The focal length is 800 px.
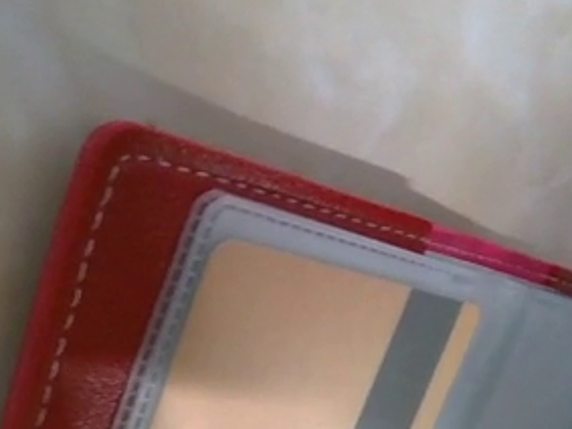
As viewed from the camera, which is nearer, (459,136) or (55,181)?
(55,181)

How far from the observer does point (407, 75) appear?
12.0 cm

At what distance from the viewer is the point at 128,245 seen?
0.300 feet

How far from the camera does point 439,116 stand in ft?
0.413

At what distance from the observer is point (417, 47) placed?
0.119 meters

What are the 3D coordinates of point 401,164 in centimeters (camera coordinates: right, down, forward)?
(1.8, -0.7, 12.4)

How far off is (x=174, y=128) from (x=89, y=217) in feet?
0.056

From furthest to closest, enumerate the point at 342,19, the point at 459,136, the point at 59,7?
the point at 459,136 > the point at 342,19 > the point at 59,7

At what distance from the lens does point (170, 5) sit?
0.094 meters

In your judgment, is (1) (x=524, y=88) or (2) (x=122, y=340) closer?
(2) (x=122, y=340)

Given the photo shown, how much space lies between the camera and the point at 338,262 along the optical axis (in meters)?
0.113

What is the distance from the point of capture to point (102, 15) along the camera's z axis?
0.295 ft

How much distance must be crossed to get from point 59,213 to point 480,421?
102mm

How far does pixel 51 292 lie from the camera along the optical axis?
90 mm

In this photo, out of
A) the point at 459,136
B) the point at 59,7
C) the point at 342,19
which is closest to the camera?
the point at 59,7

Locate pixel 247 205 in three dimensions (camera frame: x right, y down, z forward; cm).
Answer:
(-0.5, -0.1, 10.0)

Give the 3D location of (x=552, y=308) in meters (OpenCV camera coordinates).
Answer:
(0.054, 0.019, 0.160)

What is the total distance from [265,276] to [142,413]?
0.078 feet

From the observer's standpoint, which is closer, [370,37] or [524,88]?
[370,37]

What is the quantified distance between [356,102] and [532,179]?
4.7 cm

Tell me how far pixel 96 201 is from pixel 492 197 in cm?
7.6

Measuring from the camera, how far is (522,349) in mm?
158

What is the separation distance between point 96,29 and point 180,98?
13 mm
